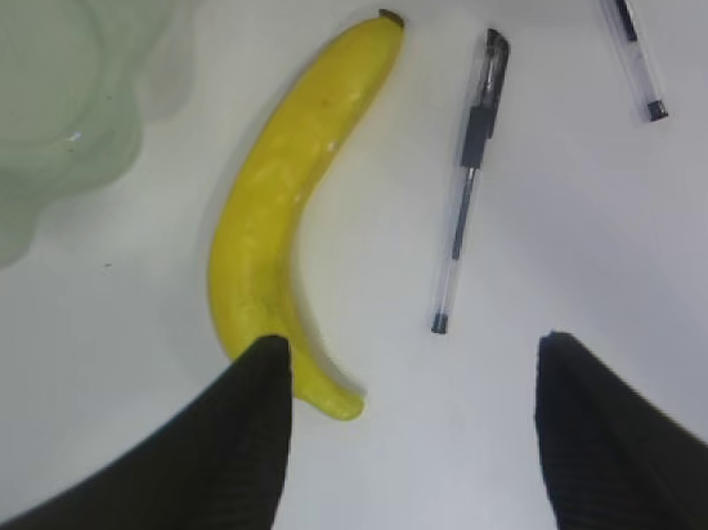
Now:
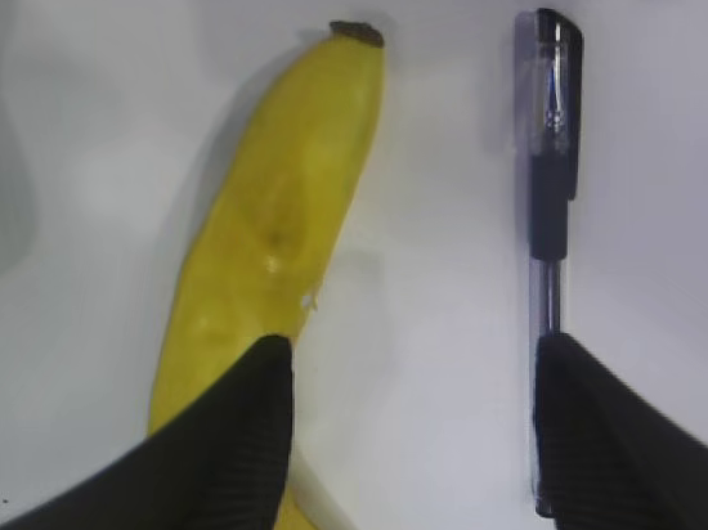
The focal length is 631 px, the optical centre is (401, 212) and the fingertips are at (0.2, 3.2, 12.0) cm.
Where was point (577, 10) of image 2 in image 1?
[510, 35]
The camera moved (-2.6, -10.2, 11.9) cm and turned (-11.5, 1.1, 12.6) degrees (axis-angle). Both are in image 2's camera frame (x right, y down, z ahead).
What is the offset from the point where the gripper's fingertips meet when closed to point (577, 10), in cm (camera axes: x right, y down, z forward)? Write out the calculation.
Match in image 1: (510, 35)
Lens distortion: small
With the camera's turn undone = (510, 35) rotated by (11.5, -1.1, -12.6) degrees = (447, -131)
Disparity in y = -131 - 10 = -141 px
Pixels from centre = -131 - 212 = -343 px
Depth = (focal length · move down - pixels from centre · move ahead) / disparity = (631 · (-10.2) - (-343) · 11.9) / (-141) = (-6436.2 - (-4081.7)) / (-141) = -2354.5 / (-141) = 16.7 cm
Right of the camera = (x - centre x) · depth / focal length = (577 - 401) · 16.7 / 631 = 4.7 cm
Down from the camera = (y - centre y) · depth / focal length = (10 - 212) · 16.7 / 631 = -5.3 cm
From the fingertips = (right, down, depth) - fingertips = (4.7, -5.3, 16.7) - (0.2, 3.2, 12.0) = (4.5, -8.5, 4.7) cm
If I closed now, would that point be between the fingertips? no
